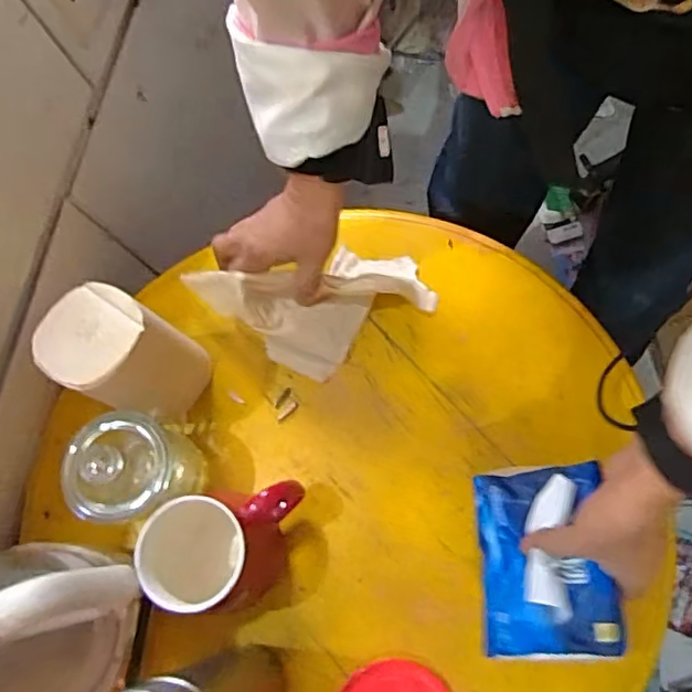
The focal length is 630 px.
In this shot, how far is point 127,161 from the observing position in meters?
0.745

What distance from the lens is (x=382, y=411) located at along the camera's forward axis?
591mm

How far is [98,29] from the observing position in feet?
2.131

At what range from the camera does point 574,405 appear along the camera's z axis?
0.556 meters

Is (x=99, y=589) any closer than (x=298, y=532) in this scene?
Yes

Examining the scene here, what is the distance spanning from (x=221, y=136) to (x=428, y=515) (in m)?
0.550

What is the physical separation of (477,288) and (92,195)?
418 millimetres

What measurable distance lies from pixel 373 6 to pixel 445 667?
0.507 meters

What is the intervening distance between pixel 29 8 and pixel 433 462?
0.511 m

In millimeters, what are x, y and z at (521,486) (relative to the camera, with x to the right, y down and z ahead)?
(137, 109, 470)

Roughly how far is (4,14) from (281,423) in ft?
1.305

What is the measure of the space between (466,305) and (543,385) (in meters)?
0.109

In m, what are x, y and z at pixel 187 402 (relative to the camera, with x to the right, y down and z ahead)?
(-0.138, 0.052, 0.595)

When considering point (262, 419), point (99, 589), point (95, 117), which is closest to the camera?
point (99, 589)

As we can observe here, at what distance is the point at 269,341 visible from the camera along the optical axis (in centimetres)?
59.9

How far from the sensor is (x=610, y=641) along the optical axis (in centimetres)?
40.3

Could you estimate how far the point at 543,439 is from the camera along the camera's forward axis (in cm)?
54.8

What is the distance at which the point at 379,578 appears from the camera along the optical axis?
545 millimetres

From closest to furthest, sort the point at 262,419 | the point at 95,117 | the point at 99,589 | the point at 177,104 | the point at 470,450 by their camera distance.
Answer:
the point at 99,589 → the point at 470,450 → the point at 262,419 → the point at 95,117 → the point at 177,104

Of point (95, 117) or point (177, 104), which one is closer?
point (95, 117)

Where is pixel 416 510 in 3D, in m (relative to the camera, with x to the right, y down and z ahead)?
(0.066, 0.147, 0.555)

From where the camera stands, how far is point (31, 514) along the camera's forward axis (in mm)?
614
